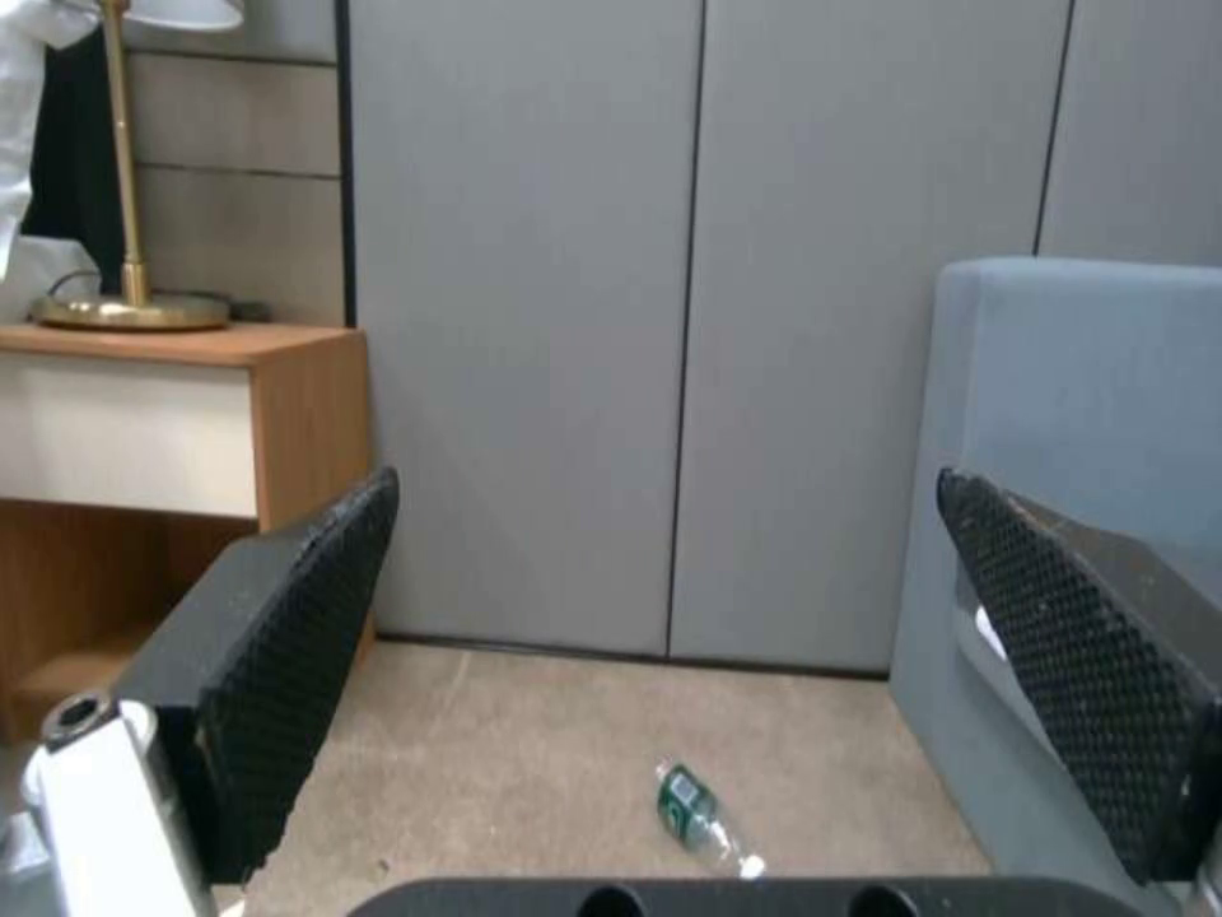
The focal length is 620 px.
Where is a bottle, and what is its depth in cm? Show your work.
Location: (694, 817)
Opposite edges: (680, 843), (722, 811)
Span in pixels = √((722 - 680)² + (843 - 811)²) = 53 px
Actual span ≈ 6.1 cm
Distance from the camera = focal length · actual span / span in pixels = 620 · 6.1 / 53 = 71.4 cm
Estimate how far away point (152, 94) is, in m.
0.913
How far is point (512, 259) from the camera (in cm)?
97.4
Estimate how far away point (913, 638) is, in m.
0.964
